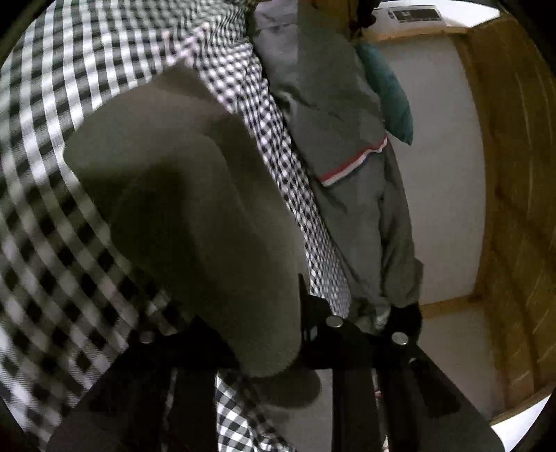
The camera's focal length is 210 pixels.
Along the viewing direction, how far away is the white wall at pixel (441, 156) in cm? Digits only.
79.3
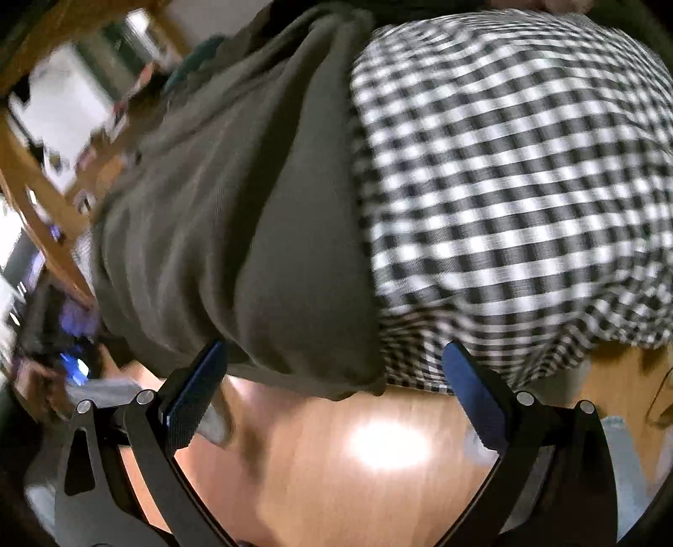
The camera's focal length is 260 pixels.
Along the viewing direction, how far away is the checked cloth at pixel (517, 202) in cm? Digits only.
7.8
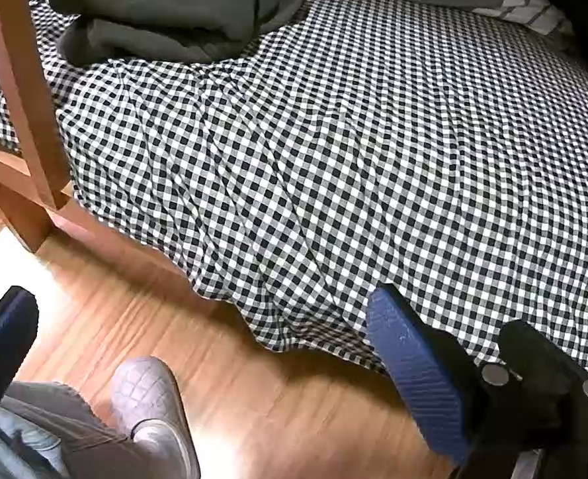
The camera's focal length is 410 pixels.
Along the viewing direction, how far away is the pale quilted slipper at pixel (158, 426) in cm? Digits only.
64.6
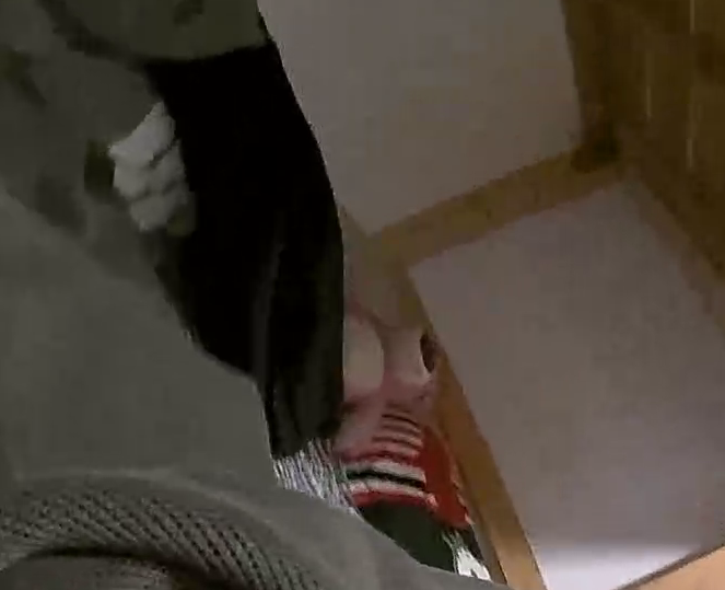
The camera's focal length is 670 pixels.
Along the viewing direction, how far away is pixel (514, 176) in cm? Digits only.
180.9
